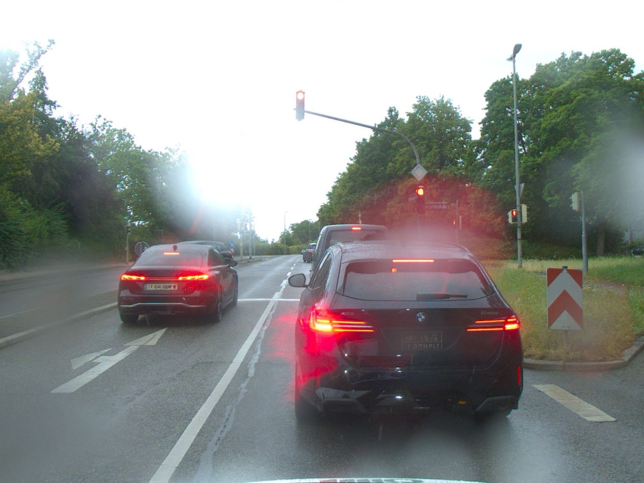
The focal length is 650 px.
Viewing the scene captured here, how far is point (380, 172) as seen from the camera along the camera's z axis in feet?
215

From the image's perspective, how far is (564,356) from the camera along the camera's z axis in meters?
4.77

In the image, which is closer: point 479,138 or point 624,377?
point 624,377

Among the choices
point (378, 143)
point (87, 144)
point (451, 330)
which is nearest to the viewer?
point (451, 330)

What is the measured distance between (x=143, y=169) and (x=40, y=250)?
127 feet

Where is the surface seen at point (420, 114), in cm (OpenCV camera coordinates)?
(937, -1147, 6160)

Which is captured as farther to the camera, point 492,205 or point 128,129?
point 128,129

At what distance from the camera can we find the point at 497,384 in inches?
191

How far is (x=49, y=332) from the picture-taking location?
36.0 feet

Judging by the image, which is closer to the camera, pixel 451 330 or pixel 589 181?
pixel 451 330

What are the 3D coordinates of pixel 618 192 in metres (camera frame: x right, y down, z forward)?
(9.87, -1.55, 21.43)

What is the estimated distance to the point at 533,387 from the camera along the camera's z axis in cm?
476

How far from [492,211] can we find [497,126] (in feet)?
21.4

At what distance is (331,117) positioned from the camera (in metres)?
20.3

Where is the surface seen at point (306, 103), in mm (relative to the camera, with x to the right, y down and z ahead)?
(-481, -4015, 19868)

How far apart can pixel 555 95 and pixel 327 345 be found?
4534cm

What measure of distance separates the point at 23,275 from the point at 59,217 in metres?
7.41

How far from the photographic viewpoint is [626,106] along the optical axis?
41.7 metres

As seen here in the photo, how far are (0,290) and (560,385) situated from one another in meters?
21.4

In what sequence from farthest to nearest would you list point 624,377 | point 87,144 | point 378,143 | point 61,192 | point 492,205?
point 378,143, point 492,205, point 87,144, point 61,192, point 624,377

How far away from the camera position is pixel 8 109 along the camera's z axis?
26932 mm

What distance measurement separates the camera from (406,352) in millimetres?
4802

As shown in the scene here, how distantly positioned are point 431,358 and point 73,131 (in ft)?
139
